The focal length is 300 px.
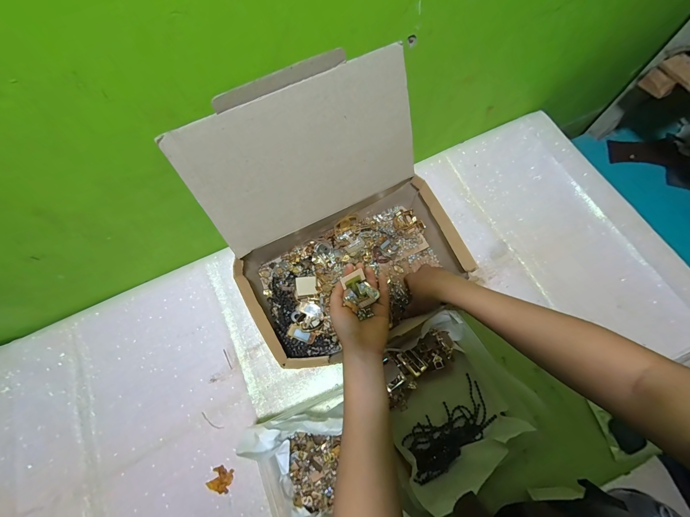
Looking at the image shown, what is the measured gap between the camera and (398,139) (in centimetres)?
42.8

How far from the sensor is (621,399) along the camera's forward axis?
0.849 feet

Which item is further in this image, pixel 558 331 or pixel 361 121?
pixel 361 121

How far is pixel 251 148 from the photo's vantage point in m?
0.372

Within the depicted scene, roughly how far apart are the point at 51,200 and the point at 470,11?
551mm

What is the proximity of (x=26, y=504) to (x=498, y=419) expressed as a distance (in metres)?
0.723

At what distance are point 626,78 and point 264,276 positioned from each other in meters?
0.926

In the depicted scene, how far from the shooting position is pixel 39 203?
13.20 inches

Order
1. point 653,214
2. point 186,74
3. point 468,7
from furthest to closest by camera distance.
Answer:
point 653,214 > point 468,7 > point 186,74

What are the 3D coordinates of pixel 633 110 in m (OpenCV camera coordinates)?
(0.798, -0.411, 0.817)

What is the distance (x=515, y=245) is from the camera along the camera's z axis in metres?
0.549

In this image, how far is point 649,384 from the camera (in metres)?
0.245

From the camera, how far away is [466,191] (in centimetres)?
59.4

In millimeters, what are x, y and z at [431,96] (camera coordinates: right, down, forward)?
(133, -249, 453)

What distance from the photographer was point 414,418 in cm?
46.5

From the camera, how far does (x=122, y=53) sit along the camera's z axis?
0.267m

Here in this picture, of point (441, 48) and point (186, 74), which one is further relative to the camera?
point (441, 48)

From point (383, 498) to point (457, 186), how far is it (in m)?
0.524

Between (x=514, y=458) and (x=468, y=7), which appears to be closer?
(x=468, y=7)

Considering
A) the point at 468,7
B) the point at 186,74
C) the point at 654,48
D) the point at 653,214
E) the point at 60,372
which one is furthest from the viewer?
the point at 653,214

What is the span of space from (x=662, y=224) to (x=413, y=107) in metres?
0.705

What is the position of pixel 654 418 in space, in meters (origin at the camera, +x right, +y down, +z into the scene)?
(0.249, 0.129, 0.238)

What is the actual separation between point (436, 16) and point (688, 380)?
1.430 ft
